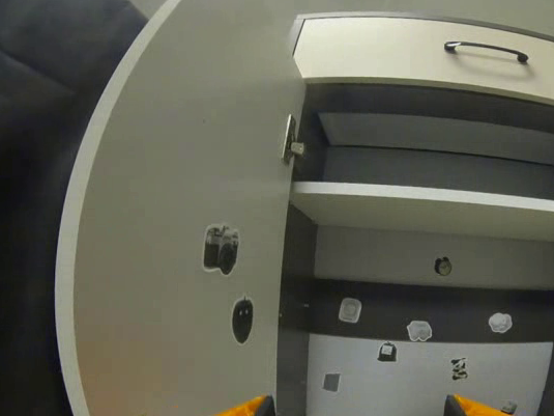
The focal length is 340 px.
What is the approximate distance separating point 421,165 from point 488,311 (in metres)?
0.240

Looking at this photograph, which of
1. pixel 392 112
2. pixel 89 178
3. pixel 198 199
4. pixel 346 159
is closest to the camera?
pixel 89 178

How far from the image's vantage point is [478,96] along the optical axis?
0.245 meters

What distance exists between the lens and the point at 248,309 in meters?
0.182

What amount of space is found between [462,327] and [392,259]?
137mm

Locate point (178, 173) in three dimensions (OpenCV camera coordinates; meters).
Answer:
(-0.037, -0.015, 0.121)

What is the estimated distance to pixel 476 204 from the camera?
22.5 centimetres

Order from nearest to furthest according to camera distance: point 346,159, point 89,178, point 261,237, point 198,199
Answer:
point 89,178
point 198,199
point 261,237
point 346,159

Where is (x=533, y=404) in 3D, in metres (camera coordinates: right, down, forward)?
(0.347, 0.309, 0.280)

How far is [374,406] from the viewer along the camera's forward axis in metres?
0.351

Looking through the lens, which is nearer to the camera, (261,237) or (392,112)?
(261,237)

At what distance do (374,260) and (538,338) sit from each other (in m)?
0.265

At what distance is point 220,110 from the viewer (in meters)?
0.146

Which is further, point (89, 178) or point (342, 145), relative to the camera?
point (342, 145)

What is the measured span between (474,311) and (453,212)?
18.9cm

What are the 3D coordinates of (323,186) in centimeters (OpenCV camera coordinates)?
(3.6, -1.9, 25.7)

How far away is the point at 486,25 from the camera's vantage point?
0.805 ft

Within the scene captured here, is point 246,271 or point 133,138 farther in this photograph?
point 246,271

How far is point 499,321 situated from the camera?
0.328 metres

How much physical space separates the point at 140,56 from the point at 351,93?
238 millimetres

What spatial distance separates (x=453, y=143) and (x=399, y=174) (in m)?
0.088

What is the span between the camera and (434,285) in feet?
1.197

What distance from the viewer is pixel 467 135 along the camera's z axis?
336 mm
